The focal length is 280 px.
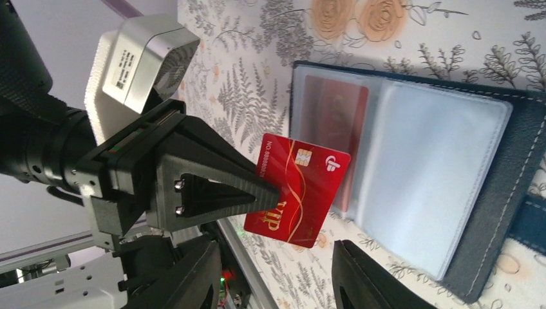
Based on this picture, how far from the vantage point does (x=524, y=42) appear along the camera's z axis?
106 mm

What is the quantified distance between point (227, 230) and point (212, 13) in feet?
1.003

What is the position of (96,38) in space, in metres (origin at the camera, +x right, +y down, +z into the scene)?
(-0.296, -0.197, 0.454)

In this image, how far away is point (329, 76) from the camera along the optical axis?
0.178m

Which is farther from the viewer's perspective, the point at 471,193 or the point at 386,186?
the point at 386,186

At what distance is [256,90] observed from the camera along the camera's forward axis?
28.3 centimetres

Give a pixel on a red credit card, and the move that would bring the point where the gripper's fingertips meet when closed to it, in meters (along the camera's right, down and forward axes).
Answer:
(299,190), offset (0.015, -0.012, 0.086)

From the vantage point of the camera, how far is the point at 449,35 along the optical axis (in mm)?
127

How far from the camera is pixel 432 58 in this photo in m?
0.135

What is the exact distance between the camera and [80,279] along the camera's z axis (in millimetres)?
336

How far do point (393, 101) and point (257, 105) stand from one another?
0.533 ft

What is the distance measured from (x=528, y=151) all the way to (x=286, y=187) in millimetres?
120

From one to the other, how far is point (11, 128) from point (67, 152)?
3.7 cm

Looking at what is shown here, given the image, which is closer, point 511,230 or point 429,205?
point 511,230

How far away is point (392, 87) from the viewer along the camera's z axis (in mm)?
147

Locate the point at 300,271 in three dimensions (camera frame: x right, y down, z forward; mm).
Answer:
(26, 114, 275)

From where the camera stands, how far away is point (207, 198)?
19.1cm

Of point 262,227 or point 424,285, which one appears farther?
point 262,227
